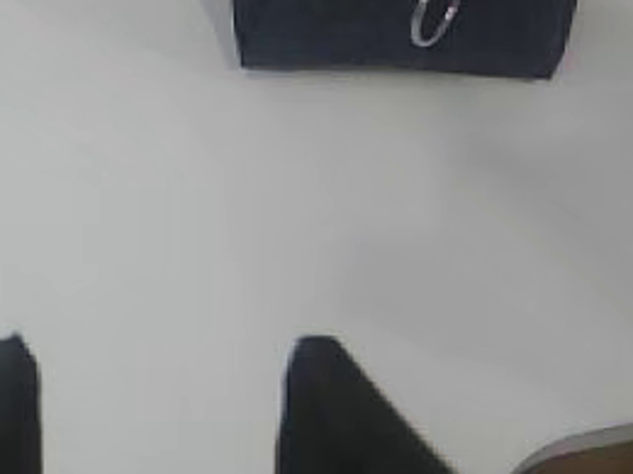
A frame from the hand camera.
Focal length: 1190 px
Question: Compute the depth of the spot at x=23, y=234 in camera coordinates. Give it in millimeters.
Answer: Around 413 mm.

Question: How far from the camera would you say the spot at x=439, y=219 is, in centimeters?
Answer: Around 44.0 cm.

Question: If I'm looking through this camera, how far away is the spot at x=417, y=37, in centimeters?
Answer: Around 45.1 cm.

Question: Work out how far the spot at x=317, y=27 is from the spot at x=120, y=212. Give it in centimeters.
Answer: Around 10.1 cm.

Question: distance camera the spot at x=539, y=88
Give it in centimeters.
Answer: Around 47.7 cm.

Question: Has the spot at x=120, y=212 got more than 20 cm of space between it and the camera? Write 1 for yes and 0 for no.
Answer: 1

